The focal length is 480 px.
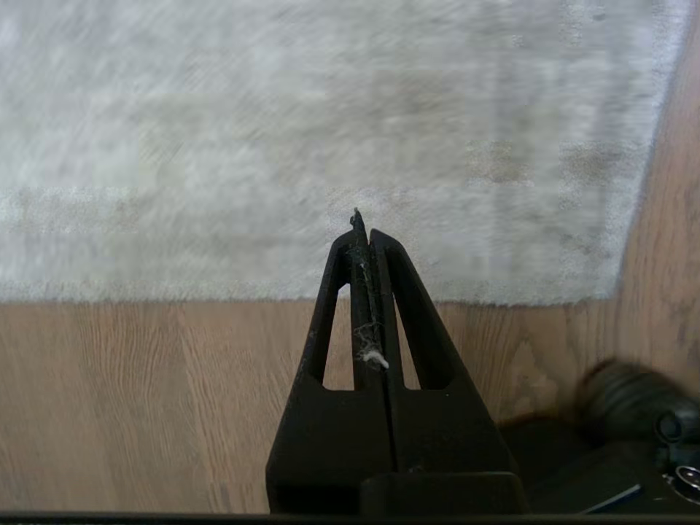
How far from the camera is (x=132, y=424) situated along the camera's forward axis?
59.1cm

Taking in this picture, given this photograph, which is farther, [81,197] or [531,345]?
[531,345]

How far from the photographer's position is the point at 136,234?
491 millimetres

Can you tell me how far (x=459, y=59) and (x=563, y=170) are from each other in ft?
0.475

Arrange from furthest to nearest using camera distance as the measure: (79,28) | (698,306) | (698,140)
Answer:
(698,306)
(698,140)
(79,28)

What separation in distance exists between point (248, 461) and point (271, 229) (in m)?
0.326

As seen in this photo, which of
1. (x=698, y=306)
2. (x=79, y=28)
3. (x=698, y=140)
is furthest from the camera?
(x=698, y=306)

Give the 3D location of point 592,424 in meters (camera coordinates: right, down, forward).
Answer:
(0.282, 0.189, 0.558)

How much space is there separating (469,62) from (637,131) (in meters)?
0.170

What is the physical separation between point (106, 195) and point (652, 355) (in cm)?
63.1

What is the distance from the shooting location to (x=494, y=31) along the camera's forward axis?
1.382 feet

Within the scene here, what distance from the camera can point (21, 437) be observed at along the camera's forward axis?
60.1cm

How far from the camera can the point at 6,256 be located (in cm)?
50.5

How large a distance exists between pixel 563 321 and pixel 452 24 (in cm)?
33.5

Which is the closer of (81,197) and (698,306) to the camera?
(81,197)

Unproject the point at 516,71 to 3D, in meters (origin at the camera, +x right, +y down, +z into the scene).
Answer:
(0.149, -0.172, 0.433)

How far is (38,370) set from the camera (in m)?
0.563

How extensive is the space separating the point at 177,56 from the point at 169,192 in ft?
0.425

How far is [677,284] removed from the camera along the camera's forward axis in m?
0.525

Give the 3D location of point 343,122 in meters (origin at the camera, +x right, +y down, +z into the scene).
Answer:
(-0.006, -0.132, 0.447)

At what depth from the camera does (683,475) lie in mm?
346

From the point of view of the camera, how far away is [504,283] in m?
0.495
